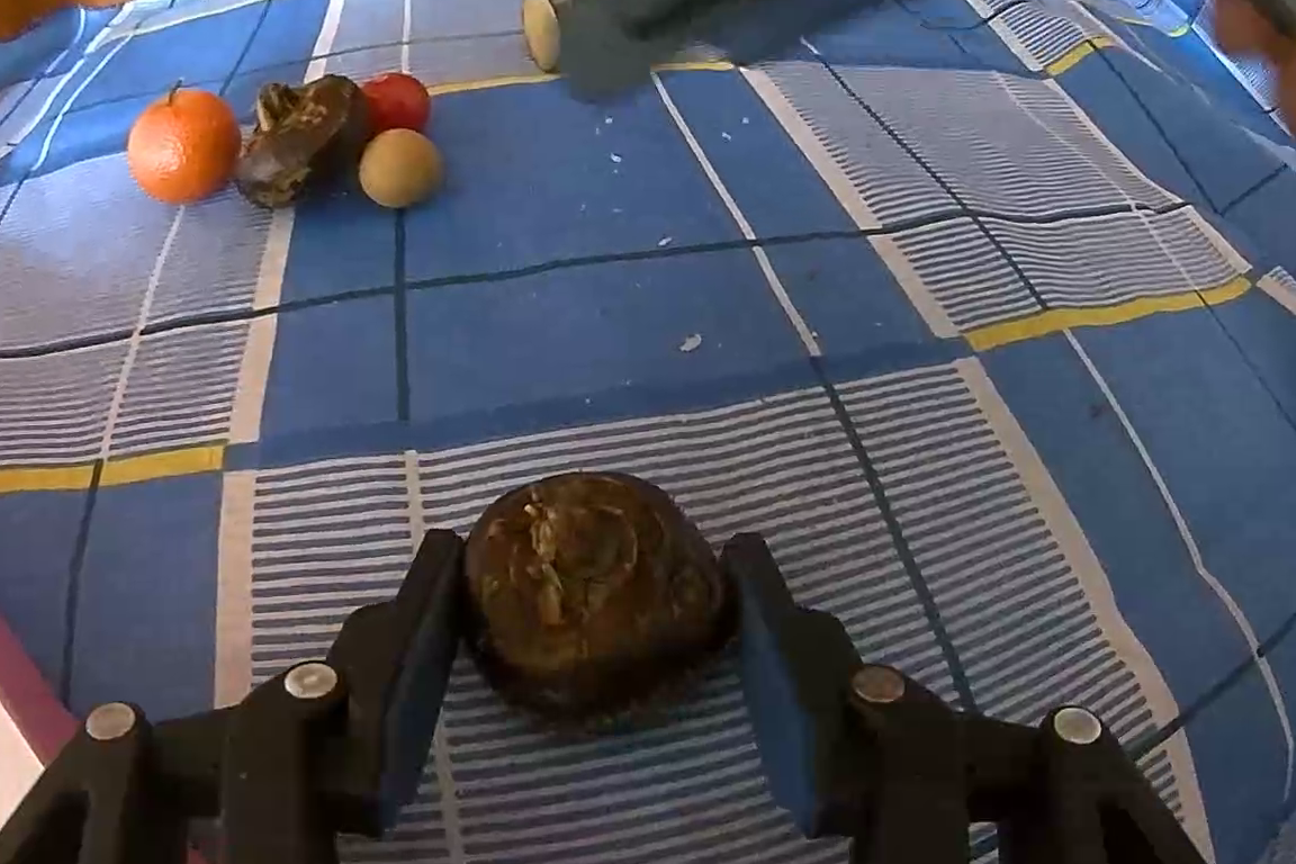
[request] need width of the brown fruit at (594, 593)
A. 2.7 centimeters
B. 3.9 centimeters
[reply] B.
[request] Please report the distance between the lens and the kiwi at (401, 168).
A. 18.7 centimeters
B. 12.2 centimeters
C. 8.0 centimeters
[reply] A.
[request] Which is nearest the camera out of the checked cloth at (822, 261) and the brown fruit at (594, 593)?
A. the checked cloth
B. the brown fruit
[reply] B.
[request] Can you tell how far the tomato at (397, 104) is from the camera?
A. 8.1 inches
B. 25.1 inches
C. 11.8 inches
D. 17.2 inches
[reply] A.
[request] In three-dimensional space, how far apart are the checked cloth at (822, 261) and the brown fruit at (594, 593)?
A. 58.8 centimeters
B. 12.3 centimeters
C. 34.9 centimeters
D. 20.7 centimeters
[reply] B.
